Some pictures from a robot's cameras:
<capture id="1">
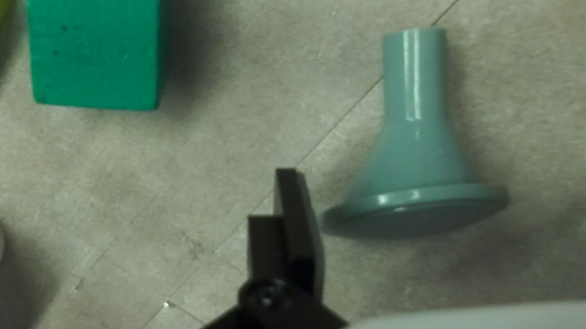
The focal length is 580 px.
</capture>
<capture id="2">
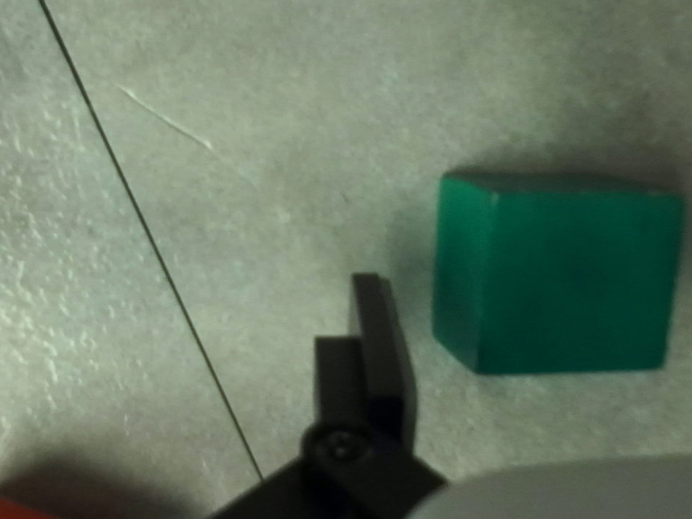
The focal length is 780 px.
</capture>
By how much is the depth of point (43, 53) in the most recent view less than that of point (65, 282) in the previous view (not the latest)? 2.0 in
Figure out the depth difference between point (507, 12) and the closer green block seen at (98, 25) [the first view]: ~1.7 in
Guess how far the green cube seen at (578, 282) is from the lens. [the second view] ~6.1 in
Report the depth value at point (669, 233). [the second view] ~6.1 in
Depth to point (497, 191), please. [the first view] ~6.3 in
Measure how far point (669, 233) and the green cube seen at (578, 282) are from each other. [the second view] ~0.8 in
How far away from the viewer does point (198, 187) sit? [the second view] ~6.3 in
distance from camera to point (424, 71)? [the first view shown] ~6.4 in
